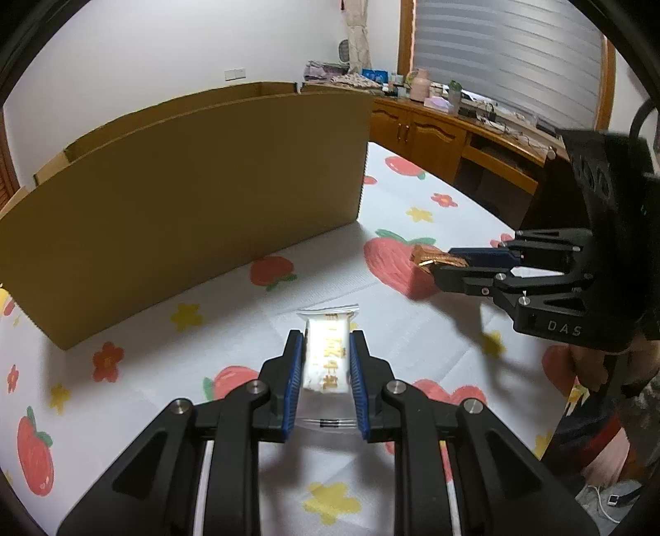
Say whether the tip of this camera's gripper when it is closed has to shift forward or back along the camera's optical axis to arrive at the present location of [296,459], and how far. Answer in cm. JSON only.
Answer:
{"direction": "back", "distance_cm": 3.0}

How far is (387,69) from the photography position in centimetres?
146.4

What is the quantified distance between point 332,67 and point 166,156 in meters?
2.163

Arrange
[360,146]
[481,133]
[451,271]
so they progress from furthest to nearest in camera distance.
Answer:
[481,133] → [360,146] → [451,271]

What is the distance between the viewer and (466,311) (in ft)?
0.556

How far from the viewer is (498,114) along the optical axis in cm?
103.2

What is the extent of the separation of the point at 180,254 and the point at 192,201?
0.040 meters

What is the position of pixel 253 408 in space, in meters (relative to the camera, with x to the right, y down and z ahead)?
(-0.023, 0.042, 0.068)

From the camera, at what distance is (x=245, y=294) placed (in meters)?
0.175

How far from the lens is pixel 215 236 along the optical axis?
160 millimetres

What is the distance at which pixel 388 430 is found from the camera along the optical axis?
63 millimetres

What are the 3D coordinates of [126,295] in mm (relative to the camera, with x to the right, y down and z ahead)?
(-143, 15, 138)

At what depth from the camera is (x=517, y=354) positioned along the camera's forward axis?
141mm

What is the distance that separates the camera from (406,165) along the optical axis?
1.184 feet

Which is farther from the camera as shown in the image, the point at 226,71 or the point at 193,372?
the point at 226,71

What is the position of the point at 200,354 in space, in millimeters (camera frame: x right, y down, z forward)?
(-80, 51, 138)

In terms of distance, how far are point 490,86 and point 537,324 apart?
175.4 centimetres

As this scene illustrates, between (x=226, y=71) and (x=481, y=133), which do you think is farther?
(x=226, y=71)

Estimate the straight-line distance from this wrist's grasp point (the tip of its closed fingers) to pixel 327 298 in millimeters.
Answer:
48

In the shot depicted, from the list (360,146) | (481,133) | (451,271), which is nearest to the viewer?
(451,271)

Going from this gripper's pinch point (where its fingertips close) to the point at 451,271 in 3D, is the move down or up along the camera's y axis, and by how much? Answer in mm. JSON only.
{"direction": "up", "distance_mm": 36}

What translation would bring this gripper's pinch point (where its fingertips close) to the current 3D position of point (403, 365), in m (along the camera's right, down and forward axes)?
(0.045, 0.020, 0.010)

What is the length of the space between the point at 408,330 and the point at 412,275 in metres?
0.053

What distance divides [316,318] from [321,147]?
0.383 feet

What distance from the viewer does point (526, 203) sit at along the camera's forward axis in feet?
3.436

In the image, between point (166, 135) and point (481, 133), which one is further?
point (481, 133)

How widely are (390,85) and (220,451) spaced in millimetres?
2013
